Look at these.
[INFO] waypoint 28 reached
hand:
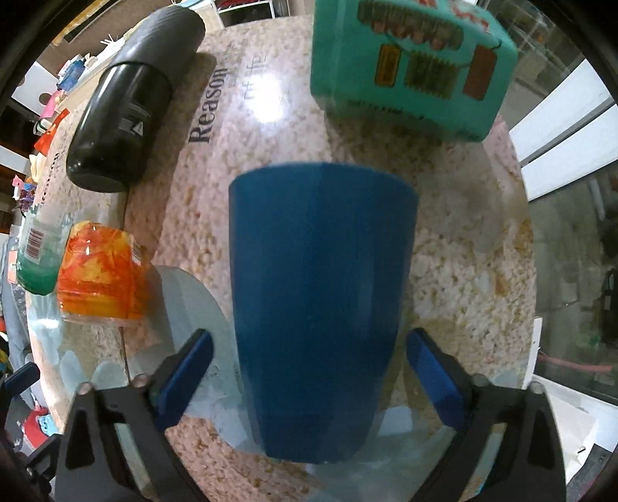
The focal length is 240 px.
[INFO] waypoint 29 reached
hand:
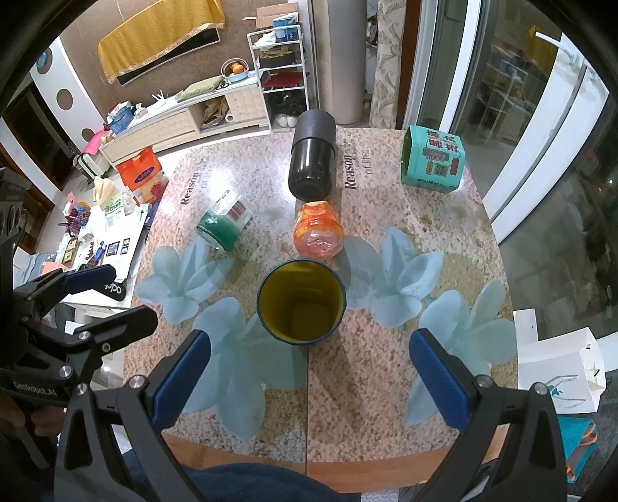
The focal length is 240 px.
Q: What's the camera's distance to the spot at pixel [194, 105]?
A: In this image, the depth of the spot at pixel [194, 105] is roughly 1.410 m.
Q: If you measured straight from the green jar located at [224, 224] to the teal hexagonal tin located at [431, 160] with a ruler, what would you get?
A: The teal hexagonal tin located at [431, 160] lies at a distance from the green jar located at [224, 224] of about 0.317 m.
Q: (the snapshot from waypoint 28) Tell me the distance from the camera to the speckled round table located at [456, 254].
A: From the lens, the speckled round table located at [456, 254] is about 0.129 m away.
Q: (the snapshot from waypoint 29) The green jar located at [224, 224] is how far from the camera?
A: The range from the camera to the green jar located at [224, 224] is 0.311 m.
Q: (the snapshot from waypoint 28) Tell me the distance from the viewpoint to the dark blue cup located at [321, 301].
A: Measured from the camera, the dark blue cup located at [321, 301] is 0.066 m away.
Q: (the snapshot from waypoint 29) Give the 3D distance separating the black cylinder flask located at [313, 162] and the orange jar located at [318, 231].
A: The straight-line distance between the black cylinder flask located at [313, 162] and the orange jar located at [318, 231] is 0.119 m.
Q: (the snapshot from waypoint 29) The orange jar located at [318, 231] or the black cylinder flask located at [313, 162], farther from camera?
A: Between the orange jar located at [318, 231] and the black cylinder flask located at [313, 162], the greater distance from the camera belongs to the black cylinder flask.
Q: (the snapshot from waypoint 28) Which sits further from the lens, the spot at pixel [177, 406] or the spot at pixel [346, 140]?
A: Seen from the camera, of the spot at pixel [346, 140] and the spot at pixel [177, 406] the further one is the spot at pixel [346, 140].
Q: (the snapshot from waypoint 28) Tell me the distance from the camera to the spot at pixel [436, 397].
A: Relative to the camera, the spot at pixel [436, 397] sits at a depth of 0.077 m.
